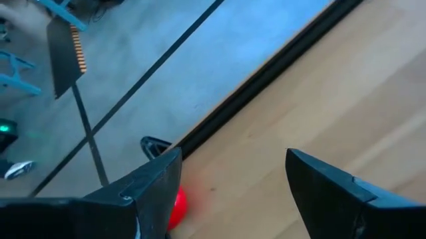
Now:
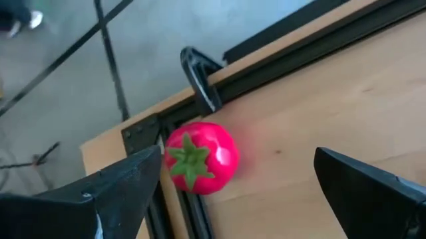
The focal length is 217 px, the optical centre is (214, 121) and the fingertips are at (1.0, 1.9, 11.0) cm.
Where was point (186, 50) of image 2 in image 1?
[144, 138]
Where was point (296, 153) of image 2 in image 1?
[225, 187]
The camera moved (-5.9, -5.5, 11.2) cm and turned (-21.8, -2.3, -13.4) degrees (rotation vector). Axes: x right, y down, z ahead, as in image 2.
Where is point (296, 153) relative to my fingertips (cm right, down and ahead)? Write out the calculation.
Match in image 1: (225, 187)
Lens distortion: small
Without the rotation = (225, 187) rotated by (21.8, 2.3, 13.4) degrees = (228, 105)
Parallax in x = 228 − 296 = -68 px
Pixels from centre = 228 − 214 = 14 px
Depth = (focal length × move right − pixels from centre × move ahead) ÷ parallax = (217 × (-5.9) − 14 × 11.2) ÷ (-68) = (-1280.3 − 156.8) ÷ (-68) = -1437.1 ÷ (-68) = 21.1 cm
Right of the camera = (x − centre x) × depth ÷ focal length = (296 − 214) × 21.1 ÷ 217 = 8.0 cm
Down from the camera = (y − centre y) × depth ÷ focal length = (153 − 121) × 21.1 ÷ 217 = 3.1 cm
From the fingertips = (right, down, depth) − fingertips = (8.0, 3.1, 21.1) − (1.0, 1.9, 11.0) = (7.0, 1.2, 10.1) cm
Would the fingertips close on that exact spot? no
